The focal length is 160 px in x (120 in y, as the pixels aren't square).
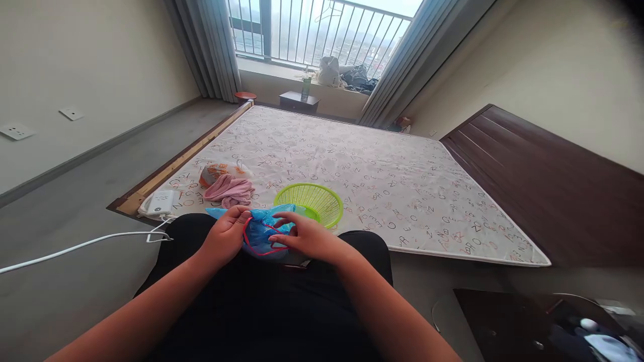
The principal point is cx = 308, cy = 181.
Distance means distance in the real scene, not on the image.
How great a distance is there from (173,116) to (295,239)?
2307 millimetres

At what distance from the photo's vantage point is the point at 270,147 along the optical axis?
1102 millimetres

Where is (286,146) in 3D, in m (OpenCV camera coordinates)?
(-0.164, -0.338, 1.138)

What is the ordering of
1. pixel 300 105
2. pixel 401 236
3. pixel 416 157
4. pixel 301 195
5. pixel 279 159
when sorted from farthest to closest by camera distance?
pixel 300 105 > pixel 416 157 > pixel 279 159 > pixel 401 236 > pixel 301 195

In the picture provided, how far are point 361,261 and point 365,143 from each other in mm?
1353

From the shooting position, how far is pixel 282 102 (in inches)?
69.47

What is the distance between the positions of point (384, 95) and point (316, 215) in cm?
220.1

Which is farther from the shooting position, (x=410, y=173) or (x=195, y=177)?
(x=410, y=173)

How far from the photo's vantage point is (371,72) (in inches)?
87.74

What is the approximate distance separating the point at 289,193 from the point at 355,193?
0.47 metres

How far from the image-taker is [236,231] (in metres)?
0.26

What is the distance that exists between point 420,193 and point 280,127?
4.101 feet

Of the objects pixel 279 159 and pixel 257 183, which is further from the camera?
pixel 279 159

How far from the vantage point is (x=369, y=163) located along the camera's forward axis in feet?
3.91

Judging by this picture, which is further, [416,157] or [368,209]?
[416,157]

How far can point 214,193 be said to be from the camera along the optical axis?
0.72 m

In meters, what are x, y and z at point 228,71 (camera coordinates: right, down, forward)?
(-0.932, -1.680, 1.792)

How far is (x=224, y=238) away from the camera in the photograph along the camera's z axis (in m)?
0.25

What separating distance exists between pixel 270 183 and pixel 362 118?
215.6 cm

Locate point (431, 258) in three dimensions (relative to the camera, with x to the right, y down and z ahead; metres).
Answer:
(0.783, 0.654, 0.996)

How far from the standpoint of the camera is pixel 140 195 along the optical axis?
681 millimetres

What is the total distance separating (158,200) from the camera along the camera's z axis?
66.7 centimetres

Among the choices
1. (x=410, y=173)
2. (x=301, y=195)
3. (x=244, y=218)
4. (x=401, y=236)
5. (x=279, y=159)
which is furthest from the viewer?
(x=410, y=173)
